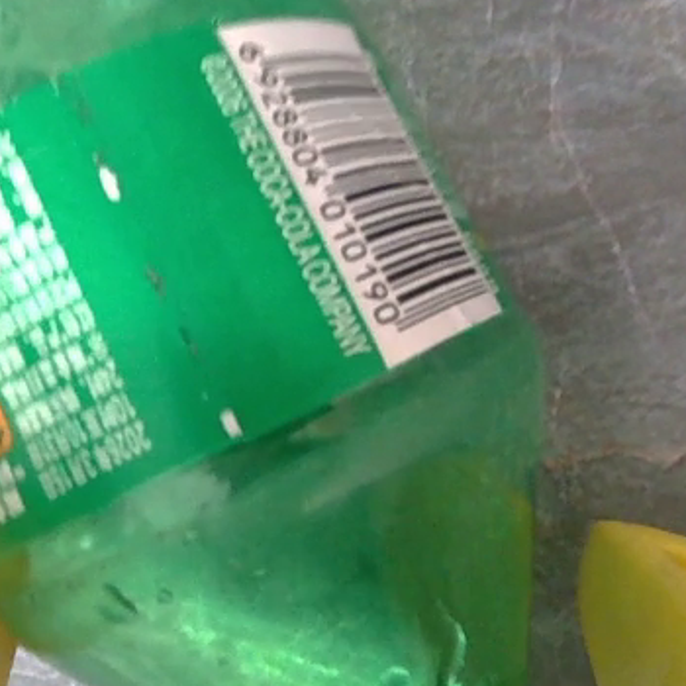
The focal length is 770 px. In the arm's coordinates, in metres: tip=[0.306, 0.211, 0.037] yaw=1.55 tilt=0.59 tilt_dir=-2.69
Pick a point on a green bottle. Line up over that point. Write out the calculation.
Green bottle: pixel (220, 359)
Going straight down, the gripper lands at: (303, 558)
Error right in the picture ≈ 0.001 m
Error up in the picture ≈ 0.025 m
Picture right, in the arm's axes = (cos(yaw), sin(yaw)) = (cos(1.55), sin(1.55)) = (0.021, 1.000)
Picture up, in the arm's axes = (-sin(yaw), cos(yaw)) = (-1.000, 0.021)
Move = error right * picture right + error up * picture up = 0.001 * (0.021, 1.000) + 0.025 * (-1.000, 0.021) = (-0.025, 0.002) m
Goal = tip + move = (0.306, 0.211) + (-0.025, 0.002) = (0.281, 0.213) m
Length of the move = sqrt((-0.025)^2 + 0.002^2) = 0.025 m
Lined up already (within 0.02 m)? 0.025 >= 0.02, so no
